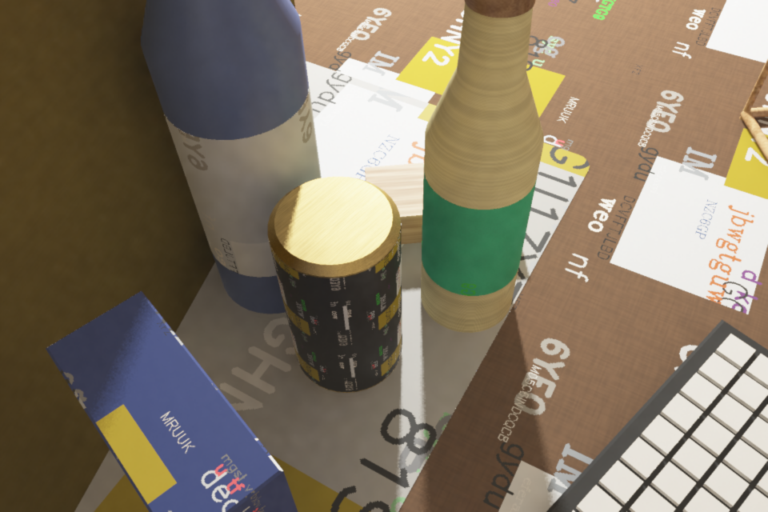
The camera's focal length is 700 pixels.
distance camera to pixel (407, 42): 0.641 m
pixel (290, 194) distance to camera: 0.354 m
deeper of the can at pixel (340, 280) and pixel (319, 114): Pixel (319, 114)
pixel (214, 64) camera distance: 0.307 m
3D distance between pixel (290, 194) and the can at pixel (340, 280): 0.057 m
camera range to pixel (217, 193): 0.370 m
